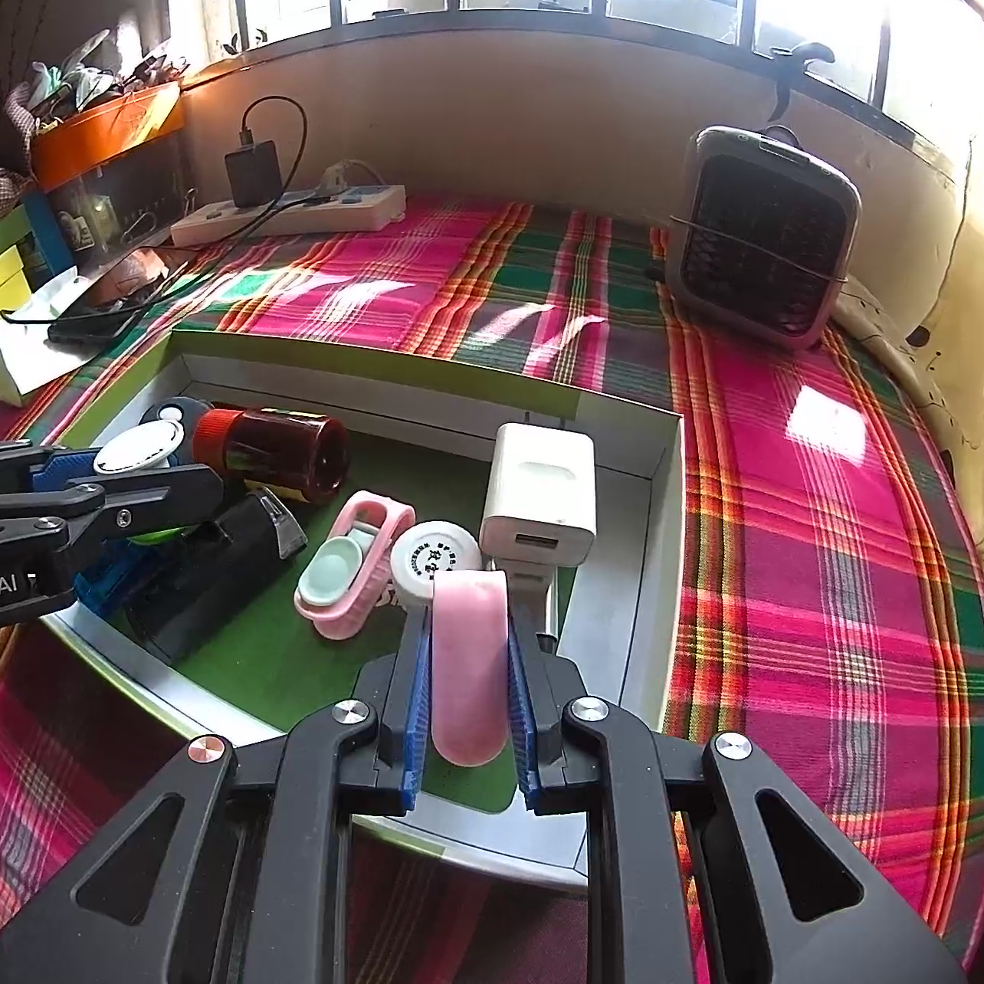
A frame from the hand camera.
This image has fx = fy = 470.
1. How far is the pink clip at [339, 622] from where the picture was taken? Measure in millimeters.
128 mm
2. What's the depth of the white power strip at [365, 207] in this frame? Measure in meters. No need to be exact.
0.34 m
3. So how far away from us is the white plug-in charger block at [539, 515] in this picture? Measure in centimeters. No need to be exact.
13 cm
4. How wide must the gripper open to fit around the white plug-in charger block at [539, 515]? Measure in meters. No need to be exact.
0.03 m
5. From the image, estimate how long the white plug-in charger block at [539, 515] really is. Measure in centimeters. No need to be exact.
5 cm
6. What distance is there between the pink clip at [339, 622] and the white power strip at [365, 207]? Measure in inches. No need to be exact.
14 in
